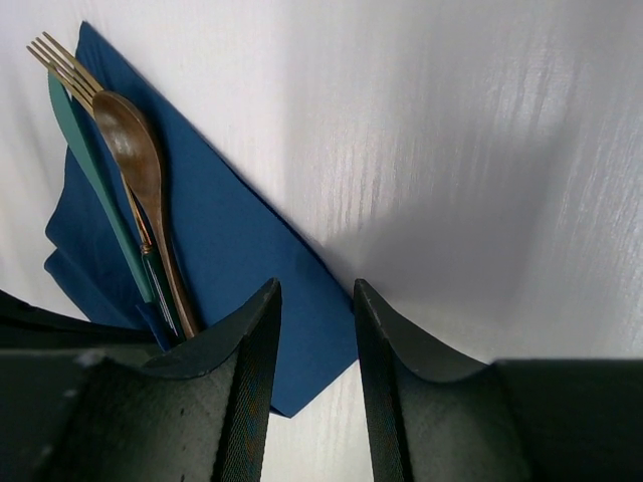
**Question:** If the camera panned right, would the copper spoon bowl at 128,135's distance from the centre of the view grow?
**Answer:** Yes.

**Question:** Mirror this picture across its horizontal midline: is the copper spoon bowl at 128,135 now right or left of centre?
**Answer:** Left.

